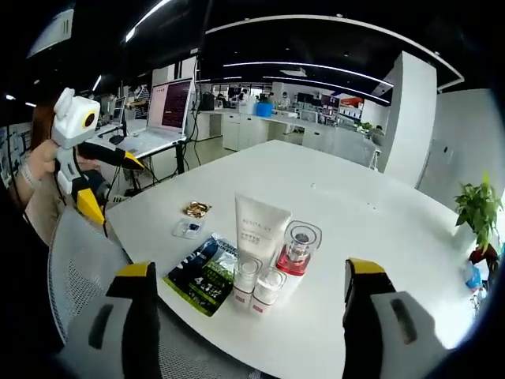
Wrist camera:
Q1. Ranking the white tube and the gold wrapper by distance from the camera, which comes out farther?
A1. The gold wrapper.

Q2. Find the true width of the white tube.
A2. 5.2 cm.

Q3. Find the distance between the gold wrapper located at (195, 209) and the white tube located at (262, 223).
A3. 31.2 cm.

